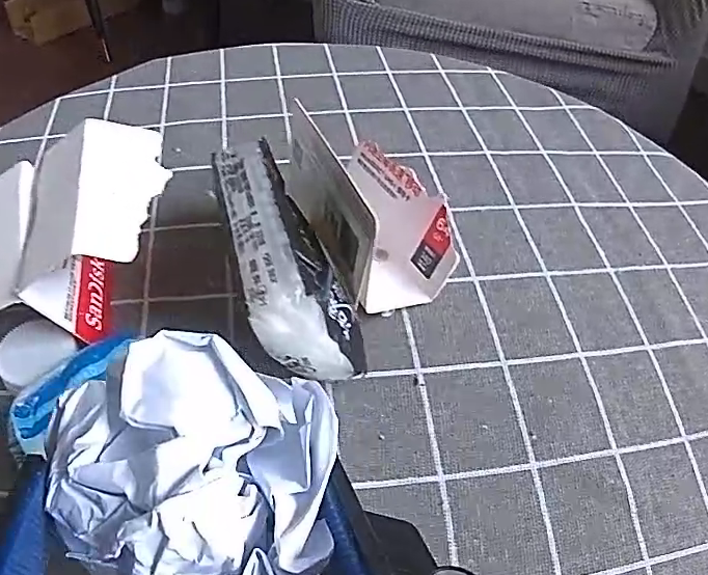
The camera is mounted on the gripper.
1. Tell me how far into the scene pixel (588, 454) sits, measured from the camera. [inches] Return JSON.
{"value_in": 8.0}
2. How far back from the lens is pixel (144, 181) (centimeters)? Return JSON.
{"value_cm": 21.8}
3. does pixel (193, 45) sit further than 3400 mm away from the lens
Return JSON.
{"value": false}
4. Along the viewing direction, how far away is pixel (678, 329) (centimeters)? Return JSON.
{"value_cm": 24.3}
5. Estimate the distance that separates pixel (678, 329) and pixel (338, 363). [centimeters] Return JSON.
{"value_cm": 15.1}
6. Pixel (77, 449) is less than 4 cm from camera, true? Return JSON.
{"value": false}
